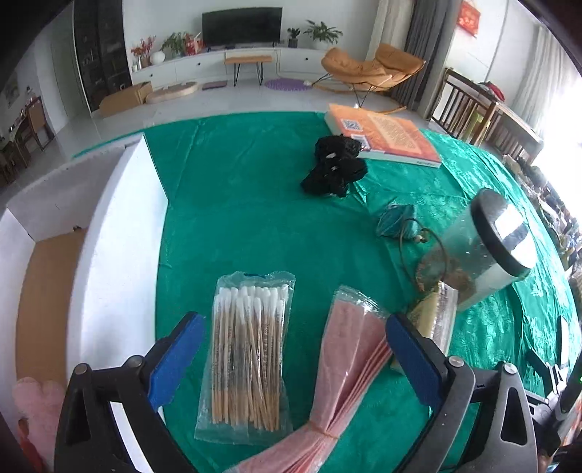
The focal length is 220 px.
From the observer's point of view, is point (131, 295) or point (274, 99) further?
point (274, 99)

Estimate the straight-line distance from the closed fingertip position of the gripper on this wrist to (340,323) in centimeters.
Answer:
5.7

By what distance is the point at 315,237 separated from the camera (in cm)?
23.7

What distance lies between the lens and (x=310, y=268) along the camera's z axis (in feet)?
0.714

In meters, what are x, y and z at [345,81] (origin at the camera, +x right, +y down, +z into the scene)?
(0.402, -1.324, 1.366)

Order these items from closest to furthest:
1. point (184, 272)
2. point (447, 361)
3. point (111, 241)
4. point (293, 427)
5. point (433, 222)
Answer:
1. point (447, 361)
2. point (111, 241)
3. point (293, 427)
4. point (184, 272)
5. point (433, 222)

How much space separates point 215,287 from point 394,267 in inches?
7.22

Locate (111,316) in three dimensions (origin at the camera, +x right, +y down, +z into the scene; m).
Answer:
(-0.119, 0.043, 0.104)

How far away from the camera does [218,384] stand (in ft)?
0.462

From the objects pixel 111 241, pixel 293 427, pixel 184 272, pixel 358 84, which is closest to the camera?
pixel 111 241

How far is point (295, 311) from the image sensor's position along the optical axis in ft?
0.635

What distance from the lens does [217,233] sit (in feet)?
0.755

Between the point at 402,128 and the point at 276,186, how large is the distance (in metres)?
0.304

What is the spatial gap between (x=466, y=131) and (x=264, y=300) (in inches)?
93.67

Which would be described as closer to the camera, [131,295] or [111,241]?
[111,241]

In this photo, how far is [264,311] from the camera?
0.563ft

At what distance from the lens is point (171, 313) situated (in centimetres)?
17.9

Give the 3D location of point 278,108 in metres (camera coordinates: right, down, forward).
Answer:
(-0.121, -1.110, 1.508)

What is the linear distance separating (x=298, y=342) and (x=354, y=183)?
21.7 centimetres

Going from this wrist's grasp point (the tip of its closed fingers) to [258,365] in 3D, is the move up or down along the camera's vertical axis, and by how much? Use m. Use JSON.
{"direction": "down", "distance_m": 0.052}

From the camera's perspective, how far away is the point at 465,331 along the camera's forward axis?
188 millimetres

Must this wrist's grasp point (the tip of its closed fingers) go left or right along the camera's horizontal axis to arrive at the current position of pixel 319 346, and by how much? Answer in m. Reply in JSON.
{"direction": "right", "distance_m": 0.022}

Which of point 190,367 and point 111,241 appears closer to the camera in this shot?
point 111,241

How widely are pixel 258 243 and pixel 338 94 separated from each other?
2.206 metres

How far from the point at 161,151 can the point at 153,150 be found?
2.4 centimetres

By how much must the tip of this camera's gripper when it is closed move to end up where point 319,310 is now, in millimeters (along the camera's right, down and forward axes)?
(23, 20, 65)

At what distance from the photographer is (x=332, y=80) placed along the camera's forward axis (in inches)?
68.94
